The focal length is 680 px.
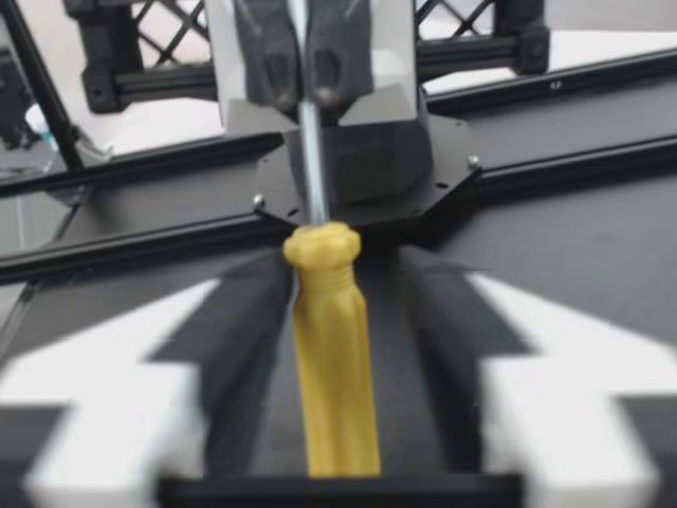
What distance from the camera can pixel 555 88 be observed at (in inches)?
29.12

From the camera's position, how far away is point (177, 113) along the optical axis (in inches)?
30.67

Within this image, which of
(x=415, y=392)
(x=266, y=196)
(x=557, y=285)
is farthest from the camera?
(x=266, y=196)

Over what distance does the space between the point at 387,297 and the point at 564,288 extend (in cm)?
12.7

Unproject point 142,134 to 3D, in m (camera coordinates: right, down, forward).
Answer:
(-0.222, -0.148, 0.774)

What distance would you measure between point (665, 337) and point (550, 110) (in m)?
0.35

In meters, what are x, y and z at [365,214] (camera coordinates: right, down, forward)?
(0.025, -0.041, 0.564)

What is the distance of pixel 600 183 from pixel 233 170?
1.210 ft

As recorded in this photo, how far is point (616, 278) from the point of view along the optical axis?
1.572 ft

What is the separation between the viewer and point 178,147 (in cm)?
75.3

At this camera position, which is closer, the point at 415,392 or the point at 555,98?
the point at 415,392

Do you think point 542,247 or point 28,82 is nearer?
point 542,247

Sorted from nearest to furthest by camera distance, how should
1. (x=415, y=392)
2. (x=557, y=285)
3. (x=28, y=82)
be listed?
(x=415, y=392), (x=557, y=285), (x=28, y=82)

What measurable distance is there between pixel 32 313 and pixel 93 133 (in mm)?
262

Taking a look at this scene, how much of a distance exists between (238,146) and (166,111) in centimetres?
10.7

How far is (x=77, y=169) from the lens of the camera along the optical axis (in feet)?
2.48

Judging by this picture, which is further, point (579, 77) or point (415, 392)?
point (579, 77)

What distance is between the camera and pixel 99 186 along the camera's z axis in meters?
0.75

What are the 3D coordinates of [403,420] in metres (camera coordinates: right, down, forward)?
(0.041, 0.095, 0.408)

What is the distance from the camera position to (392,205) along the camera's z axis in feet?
1.85

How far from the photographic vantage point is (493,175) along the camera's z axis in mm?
592

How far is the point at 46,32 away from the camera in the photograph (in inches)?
26.93

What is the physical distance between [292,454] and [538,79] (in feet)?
1.72
